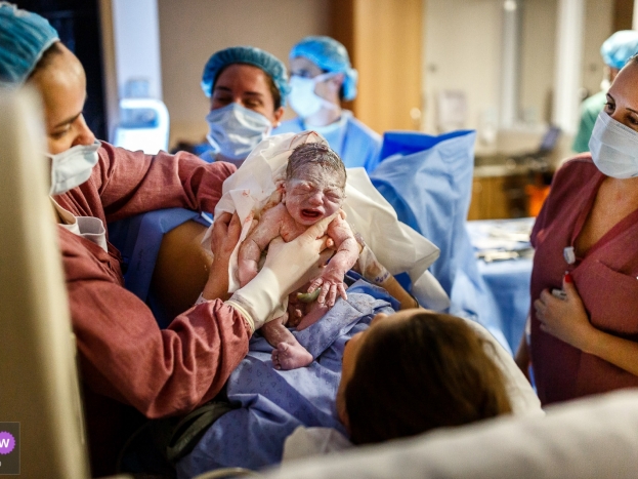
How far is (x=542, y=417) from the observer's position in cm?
70

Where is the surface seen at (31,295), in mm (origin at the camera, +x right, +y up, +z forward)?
(-310, -61, 611)

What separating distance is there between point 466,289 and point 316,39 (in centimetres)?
164

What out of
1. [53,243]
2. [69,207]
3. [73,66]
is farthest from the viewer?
[69,207]

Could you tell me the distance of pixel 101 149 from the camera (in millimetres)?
1318

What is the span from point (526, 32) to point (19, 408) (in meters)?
5.13

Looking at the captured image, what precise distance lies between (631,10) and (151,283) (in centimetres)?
356

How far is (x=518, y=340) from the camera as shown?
2038 millimetres

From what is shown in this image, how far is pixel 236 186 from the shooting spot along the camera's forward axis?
1318 millimetres

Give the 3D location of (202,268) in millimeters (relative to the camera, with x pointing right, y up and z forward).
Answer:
(-270, -66, 1318)

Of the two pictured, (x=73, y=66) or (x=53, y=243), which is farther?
(x=73, y=66)

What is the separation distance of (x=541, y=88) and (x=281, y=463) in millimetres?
4665

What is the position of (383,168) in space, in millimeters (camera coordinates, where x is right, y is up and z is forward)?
(187, 205, 1665)

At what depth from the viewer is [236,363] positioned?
103 cm

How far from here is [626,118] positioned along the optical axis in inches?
51.3

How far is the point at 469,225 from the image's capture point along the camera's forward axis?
2.58 meters

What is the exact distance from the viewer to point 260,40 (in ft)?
13.7

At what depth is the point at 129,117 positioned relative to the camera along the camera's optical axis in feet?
7.30

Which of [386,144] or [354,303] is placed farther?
[386,144]

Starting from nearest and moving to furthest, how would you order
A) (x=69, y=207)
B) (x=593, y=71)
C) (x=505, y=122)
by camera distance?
(x=69, y=207)
(x=593, y=71)
(x=505, y=122)

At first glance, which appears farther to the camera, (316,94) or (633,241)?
(316,94)

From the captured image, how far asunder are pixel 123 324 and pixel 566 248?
1.09m

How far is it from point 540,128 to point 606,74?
6.00 ft
